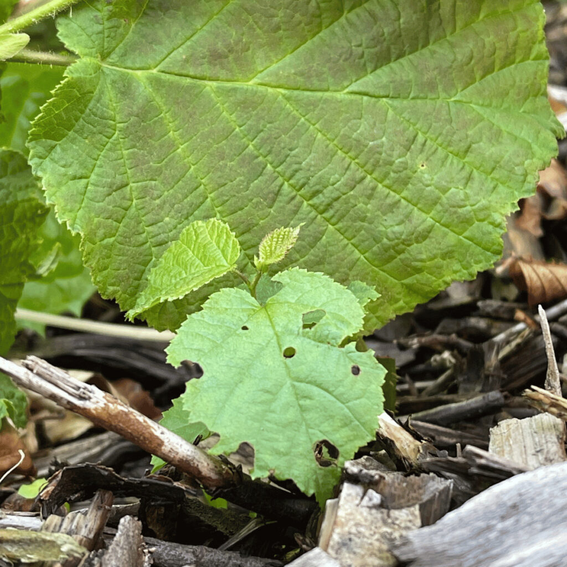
| pixel (106,481) depth value (centimeters) | 21.9 |
| depth at the bark piece at (402,488) (centimeters) | 19.6 |
| the unfurling new leaf at (276,246) camera range (centimeters) | 22.3 |
| camera depth of pixel (204,349) (centimeters) | 20.9 |
| line length the bark piece at (402,488) to the unfurling new leaf at (276,246) (centimeters) | 6.2 |
